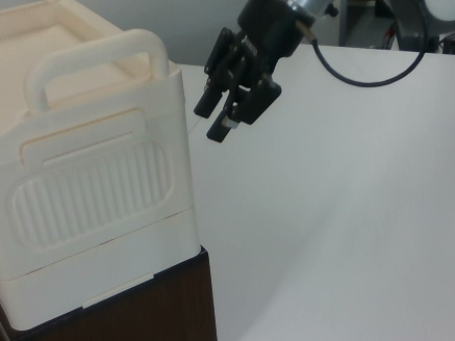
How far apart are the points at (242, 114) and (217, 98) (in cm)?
8.6
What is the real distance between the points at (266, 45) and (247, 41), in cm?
4.7
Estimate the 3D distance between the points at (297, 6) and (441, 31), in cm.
15.2
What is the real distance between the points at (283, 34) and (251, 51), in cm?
4.8
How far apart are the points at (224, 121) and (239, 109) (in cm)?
3.6
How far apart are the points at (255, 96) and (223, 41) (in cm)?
11.9
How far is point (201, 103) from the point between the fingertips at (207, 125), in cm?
3.0
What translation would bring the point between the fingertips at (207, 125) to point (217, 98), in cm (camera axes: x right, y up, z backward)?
1.1, 3.5, -1.0
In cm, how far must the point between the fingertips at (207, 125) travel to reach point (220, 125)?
3.9
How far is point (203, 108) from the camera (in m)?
0.794
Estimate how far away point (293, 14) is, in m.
0.712
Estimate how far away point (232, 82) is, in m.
0.726
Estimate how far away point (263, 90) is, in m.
0.691
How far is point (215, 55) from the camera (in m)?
0.780
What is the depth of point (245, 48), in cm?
73.2
